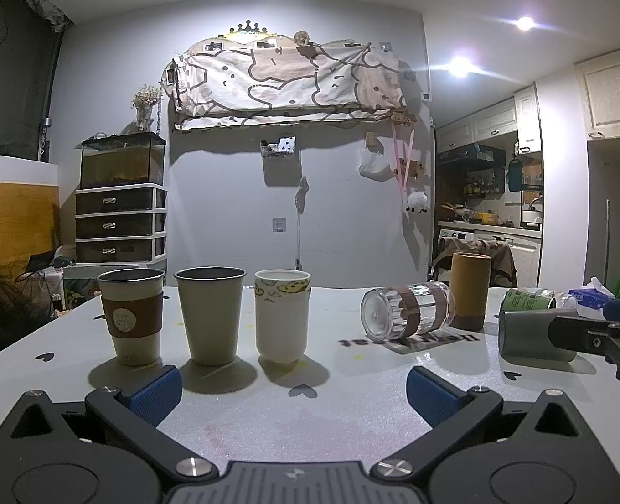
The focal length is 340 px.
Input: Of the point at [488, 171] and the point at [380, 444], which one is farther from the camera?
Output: The point at [488, 171] is more distant.
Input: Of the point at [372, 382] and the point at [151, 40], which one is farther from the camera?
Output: The point at [151, 40] is more distant.
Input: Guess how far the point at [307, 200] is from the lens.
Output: The depth is 1.42 metres.
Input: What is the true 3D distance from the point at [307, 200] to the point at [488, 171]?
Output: Roughly 2.76 metres.
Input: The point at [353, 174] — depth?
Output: About 1.42 metres from the camera.
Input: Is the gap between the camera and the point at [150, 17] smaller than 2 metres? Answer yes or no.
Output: Yes.
